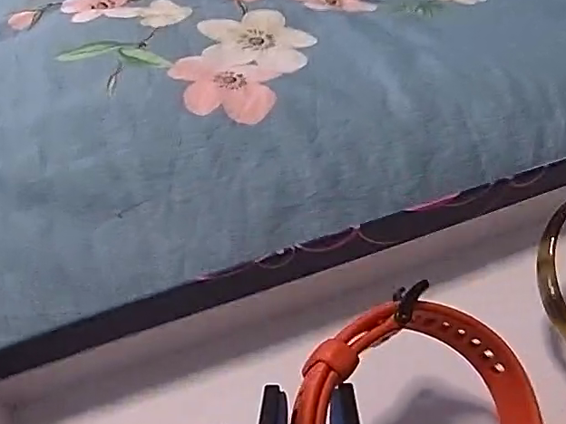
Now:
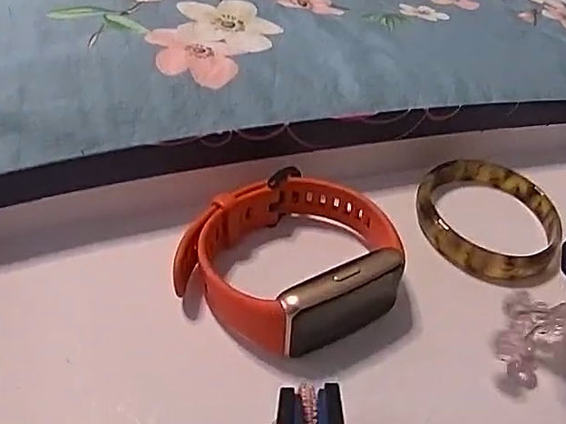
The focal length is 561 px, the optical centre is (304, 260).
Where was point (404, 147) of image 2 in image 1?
[489, 219]
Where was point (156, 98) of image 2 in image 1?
[190, 143]
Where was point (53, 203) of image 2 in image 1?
[99, 352]
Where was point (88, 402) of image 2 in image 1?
out of view
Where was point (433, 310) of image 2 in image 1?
hidden
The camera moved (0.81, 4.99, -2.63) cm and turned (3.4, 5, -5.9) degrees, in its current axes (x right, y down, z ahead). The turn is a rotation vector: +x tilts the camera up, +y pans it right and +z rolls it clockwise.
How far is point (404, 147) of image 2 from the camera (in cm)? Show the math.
Same point in image 1: (489, 219)
Lens distortion: too large to triangulate
Depth ≈ 22.2 cm
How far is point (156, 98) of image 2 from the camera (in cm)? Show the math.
Same point in image 1: (190, 143)
Lens distortion: too large to triangulate
Depth ≈ 36.7 cm
